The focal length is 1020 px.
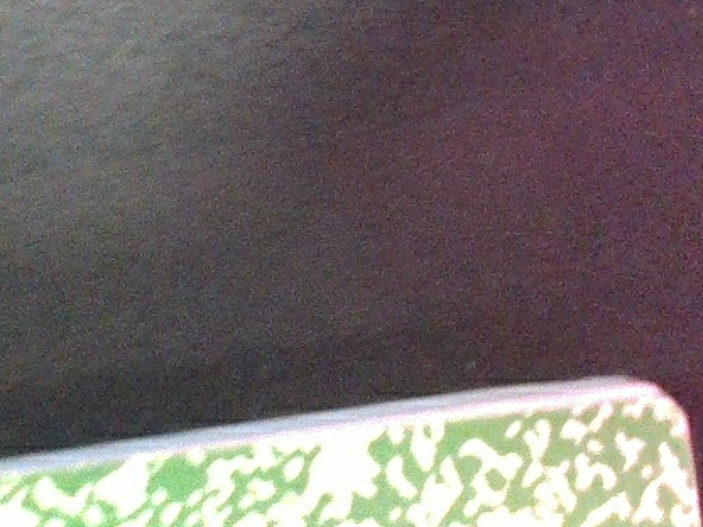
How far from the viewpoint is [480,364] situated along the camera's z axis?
0.489 ft

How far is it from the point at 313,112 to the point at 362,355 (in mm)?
36

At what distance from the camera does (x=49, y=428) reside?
0.482 feet

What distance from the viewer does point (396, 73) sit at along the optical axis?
0.477 ft

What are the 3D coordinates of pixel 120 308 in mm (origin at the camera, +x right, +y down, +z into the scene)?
(-33, 6, 146)

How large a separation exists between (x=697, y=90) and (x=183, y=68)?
0.073 m

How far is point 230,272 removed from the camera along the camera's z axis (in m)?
0.147

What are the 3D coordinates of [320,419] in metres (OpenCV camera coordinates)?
(-0.004, 0.022, 0.144)

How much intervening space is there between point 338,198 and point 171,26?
34 millimetres

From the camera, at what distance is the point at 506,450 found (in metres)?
0.141

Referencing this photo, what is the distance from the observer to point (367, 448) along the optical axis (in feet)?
0.460

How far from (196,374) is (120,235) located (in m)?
0.023

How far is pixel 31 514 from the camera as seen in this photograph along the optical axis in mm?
140

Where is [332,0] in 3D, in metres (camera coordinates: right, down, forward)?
(-0.003, -0.037, 0.145)

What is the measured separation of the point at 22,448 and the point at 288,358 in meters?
0.040

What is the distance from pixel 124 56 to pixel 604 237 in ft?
0.240

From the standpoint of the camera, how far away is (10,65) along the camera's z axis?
0.144m

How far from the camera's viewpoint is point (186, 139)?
145 mm
